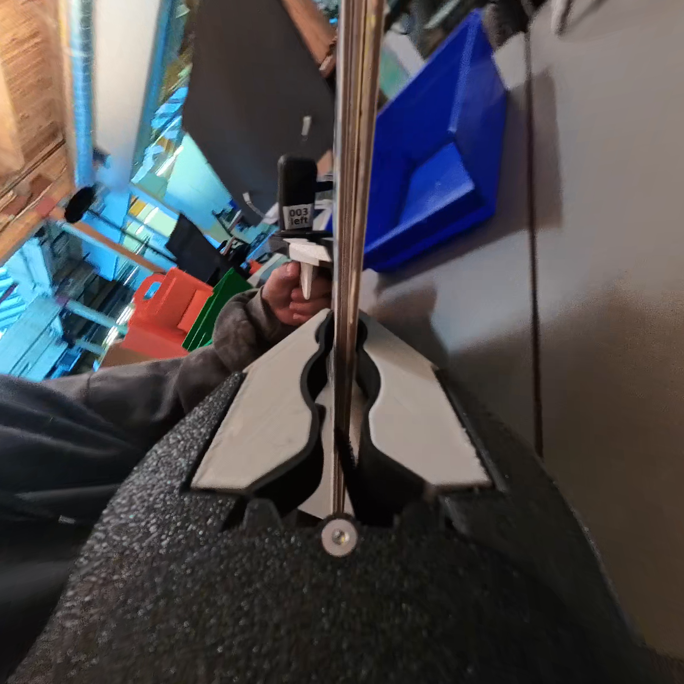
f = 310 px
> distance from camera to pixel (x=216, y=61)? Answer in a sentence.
The picture puts pixel (x=216, y=61) at a depth of 0.55 metres.
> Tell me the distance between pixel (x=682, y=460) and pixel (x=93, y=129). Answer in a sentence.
Measured point to point, pixel (x=682, y=460) and pixel (x=93, y=129) are 6.87 metres apart.
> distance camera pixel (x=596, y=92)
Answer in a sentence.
Pixel (x=596, y=92) appears at a camera distance of 0.31 metres.
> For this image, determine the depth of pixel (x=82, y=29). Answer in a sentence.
From the lens, pixel (x=82, y=29) is about 2.91 metres away.
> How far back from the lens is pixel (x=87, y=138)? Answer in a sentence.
From where the picture was taken, pixel (x=87, y=138) is about 3.99 metres away.
